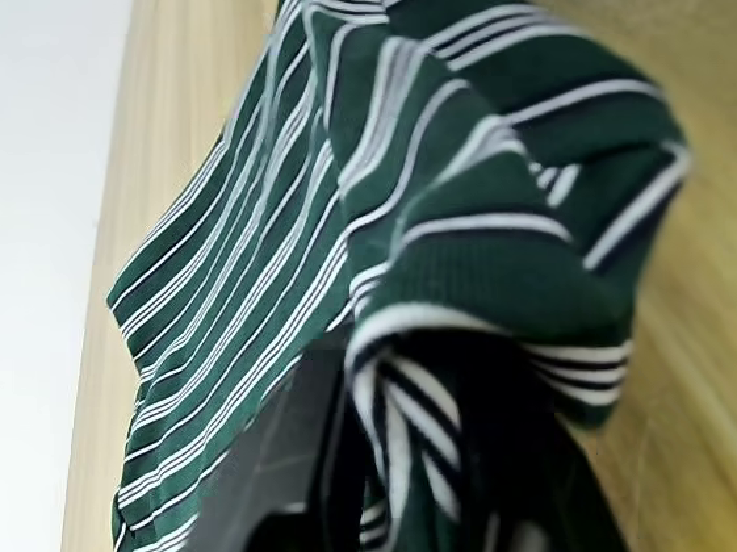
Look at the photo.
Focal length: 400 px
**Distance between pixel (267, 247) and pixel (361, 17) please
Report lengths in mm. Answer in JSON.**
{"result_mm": 92}

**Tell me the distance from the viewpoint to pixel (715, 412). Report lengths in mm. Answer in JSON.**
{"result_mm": 71}

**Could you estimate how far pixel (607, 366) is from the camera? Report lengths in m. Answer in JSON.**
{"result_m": 0.074}

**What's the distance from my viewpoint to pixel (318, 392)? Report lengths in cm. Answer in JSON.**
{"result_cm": 6.2}

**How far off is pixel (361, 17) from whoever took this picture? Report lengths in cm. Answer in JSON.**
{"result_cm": 11.8}

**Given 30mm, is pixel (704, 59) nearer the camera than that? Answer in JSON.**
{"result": false}

